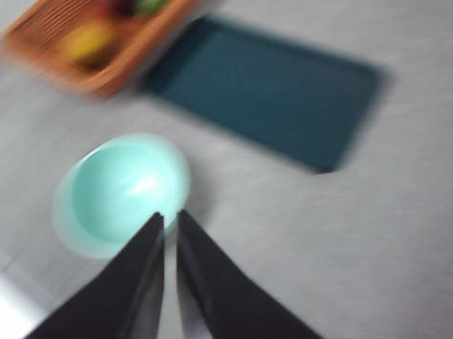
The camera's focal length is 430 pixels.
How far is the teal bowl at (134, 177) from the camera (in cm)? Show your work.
True size: about 16.1 cm
Opposite edges: (53, 227), (185, 161)
Size in the image = sqrt((185 - 53)^2 + (227 - 161)^2) = 148 px
Depth = focal length * true size / size in the image = 430 * 16.1 / 148 = 46.8 cm
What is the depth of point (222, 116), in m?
0.505
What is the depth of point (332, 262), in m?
0.392
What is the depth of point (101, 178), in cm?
45.8
